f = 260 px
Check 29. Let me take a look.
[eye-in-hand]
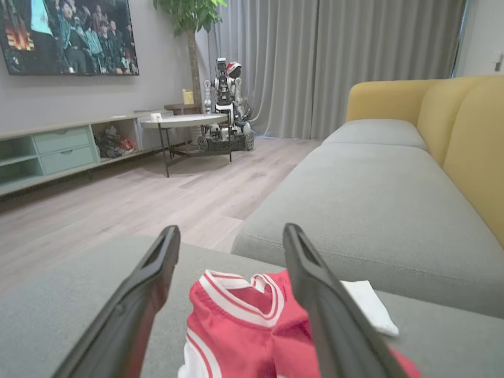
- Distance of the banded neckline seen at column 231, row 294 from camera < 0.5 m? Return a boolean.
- true
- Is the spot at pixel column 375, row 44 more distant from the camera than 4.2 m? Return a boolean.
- false
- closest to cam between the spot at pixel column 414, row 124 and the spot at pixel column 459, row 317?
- The closer one is the spot at pixel column 459, row 317.
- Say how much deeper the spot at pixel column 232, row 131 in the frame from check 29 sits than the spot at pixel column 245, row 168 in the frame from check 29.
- About 0.5 m.
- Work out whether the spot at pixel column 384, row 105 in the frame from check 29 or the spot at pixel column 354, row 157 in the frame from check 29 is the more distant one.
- Farther: the spot at pixel column 384, row 105 in the frame from check 29
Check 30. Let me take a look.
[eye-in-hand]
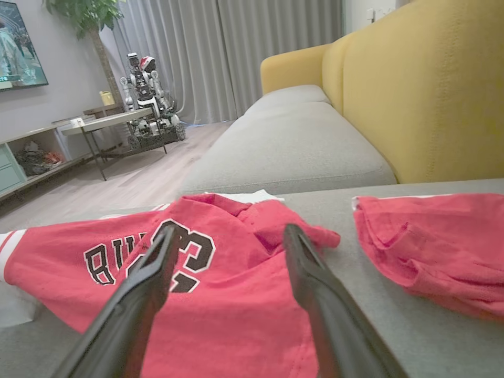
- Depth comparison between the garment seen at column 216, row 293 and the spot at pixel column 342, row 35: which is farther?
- The more distant is the spot at pixel column 342, row 35.
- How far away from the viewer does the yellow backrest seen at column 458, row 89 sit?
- Around 0.4 m.
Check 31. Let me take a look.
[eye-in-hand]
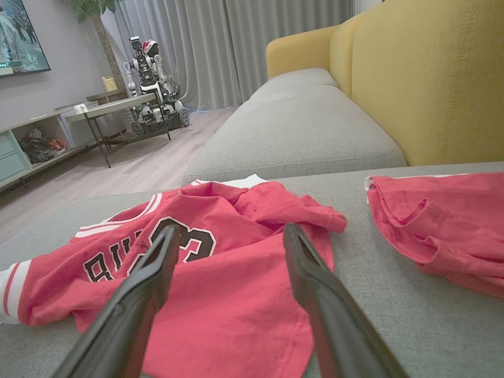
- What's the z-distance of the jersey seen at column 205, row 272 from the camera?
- Depth: 0.2 m.
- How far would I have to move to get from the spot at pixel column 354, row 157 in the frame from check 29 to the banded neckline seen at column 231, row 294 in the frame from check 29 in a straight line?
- Best guess: 0.9 m.
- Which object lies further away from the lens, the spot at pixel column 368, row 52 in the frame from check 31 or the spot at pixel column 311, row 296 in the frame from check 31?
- The spot at pixel column 368, row 52 in the frame from check 31 is deeper.
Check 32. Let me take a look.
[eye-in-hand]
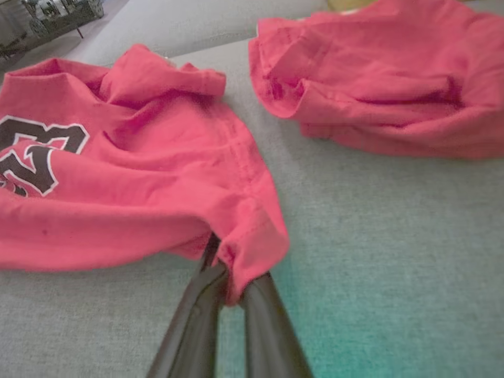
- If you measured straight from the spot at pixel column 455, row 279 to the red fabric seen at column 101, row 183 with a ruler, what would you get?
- Close to 0.2 m.
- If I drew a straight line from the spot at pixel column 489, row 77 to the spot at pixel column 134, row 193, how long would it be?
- It comes to 0.2 m.
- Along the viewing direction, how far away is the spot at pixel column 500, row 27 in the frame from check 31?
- Maybe 0.4 m.
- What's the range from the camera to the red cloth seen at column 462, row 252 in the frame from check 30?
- Estimated at 0.2 m.
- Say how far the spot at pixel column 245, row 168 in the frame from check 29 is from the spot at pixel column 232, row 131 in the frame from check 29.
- 0.7 m or so.
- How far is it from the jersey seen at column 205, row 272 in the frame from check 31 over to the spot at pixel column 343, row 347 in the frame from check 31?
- The distance is about 0.2 m.
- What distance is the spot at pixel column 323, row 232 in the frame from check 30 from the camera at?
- 0.3 m, roughly.
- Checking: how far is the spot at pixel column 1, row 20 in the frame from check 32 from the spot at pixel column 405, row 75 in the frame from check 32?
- It comes to 3.3 m.
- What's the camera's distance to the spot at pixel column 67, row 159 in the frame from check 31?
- Looks like 2.5 m.
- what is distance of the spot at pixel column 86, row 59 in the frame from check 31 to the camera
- 2.6 m.
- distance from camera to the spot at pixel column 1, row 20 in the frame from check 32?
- The spot at pixel column 1, row 20 in the frame from check 32 sits about 2.0 m away.
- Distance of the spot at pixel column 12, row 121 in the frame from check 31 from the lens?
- 1.9 m or so.
